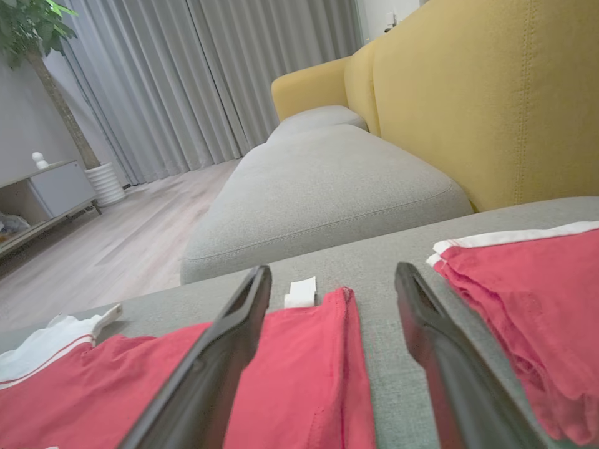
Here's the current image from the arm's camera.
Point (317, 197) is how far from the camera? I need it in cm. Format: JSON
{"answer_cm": 58.6}
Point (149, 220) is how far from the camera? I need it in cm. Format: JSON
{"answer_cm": 222.7}
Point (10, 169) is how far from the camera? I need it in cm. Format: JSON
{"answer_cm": 251.4}
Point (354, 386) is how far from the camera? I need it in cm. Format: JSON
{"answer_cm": 16.2}
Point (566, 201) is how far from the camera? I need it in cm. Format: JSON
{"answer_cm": 34.2}
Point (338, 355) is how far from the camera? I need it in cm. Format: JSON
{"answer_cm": 17.6}
